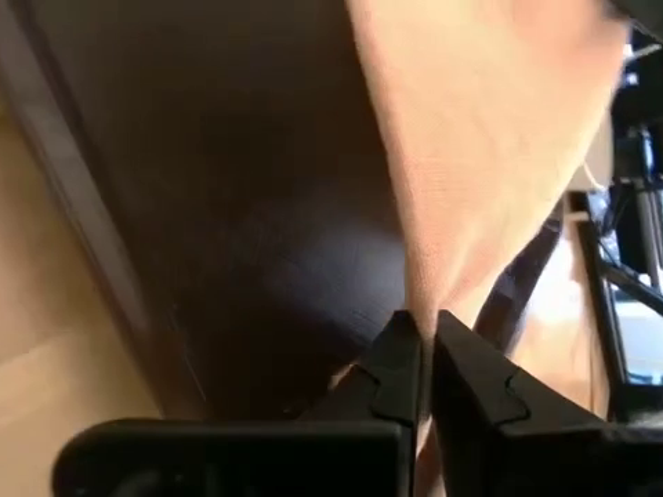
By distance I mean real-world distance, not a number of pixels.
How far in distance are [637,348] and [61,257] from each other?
11.721 feet

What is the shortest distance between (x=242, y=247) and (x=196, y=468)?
11.3 centimetres

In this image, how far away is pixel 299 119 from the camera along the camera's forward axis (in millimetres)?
175

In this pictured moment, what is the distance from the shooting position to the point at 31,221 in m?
0.104

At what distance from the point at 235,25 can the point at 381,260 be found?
4.33 inches

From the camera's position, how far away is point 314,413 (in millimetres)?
61

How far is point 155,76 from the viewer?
0.131 meters

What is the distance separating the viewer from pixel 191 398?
12.7 centimetres

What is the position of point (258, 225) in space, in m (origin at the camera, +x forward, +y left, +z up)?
(0.154, 0.024, 0.008)

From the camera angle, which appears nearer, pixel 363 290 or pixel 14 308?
pixel 14 308

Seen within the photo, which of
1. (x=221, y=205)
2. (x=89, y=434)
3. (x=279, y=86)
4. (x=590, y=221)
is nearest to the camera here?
(x=89, y=434)

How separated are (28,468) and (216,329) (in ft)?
0.175

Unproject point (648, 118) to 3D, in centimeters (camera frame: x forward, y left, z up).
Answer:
(77.2, -57.8, 23.8)

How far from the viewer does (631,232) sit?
0.835 meters

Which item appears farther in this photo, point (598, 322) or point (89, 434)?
point (598, 322)

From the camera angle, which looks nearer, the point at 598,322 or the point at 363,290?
the point at 363,290

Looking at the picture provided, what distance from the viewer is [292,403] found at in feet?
0.503

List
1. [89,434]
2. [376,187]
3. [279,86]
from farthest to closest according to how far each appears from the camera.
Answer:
1. [376,187]
2. [279,86]
3. [89,434]

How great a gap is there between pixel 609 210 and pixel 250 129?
2.108 feet

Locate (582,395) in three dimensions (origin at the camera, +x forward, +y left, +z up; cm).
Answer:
(52.0, -30.6, -18.0)

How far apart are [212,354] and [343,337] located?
0.194 feet

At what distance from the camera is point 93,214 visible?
0.365 feet

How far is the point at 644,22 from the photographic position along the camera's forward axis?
144mm
